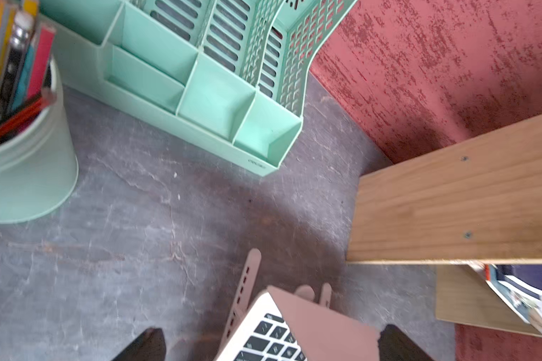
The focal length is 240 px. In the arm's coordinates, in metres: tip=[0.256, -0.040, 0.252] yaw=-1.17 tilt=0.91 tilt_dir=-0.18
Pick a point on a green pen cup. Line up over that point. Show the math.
Green pen cup: pixel (3, 176)
Spot straight below the gripper: (155, 292)
Gap right in the image ~ -0.113 m
Gap up in the image ~ 0.075 m
Image right, in the arm's axes = (cos(yaw), sin(yaw)) = (cos(-1.17), sin(-1.17)) = (0.390, -0.921)
Image up, in the arm's axes = (-sin(yaw), cos(yaw)) = (0.921, 0.390)
Move = gap right * image right + gap up * image up = -0.113 * (0.390, -0.921) + 0.075 * (0.921, 0.390) = (0.025, 0.133) m
Target = tip + move = (0.256, -0.040) + (0.025, 0.133) = (0.281, 0.093) m
Distance to move = sqrt(0.025**2 + 0.133**2) = 0.135 m
Lined up already (within 0.02 m)? 0.135 >= 0.02, so no
